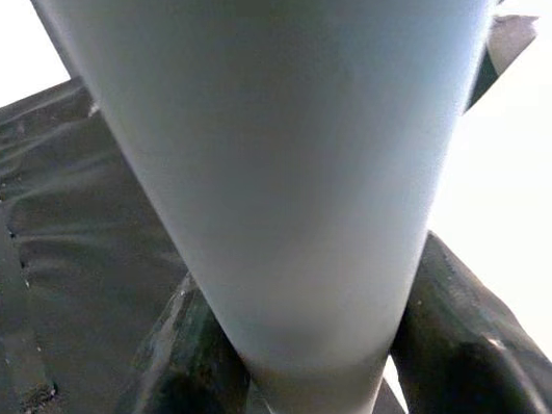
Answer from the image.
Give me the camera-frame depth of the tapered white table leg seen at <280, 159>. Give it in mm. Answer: Approx. 44 mm.
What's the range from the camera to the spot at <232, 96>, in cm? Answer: Approx. 3.9 cm.
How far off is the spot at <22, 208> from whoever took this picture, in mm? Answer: Approx. 296 mm.
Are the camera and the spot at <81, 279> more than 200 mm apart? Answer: Yep.
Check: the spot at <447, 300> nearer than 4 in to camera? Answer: Yep.
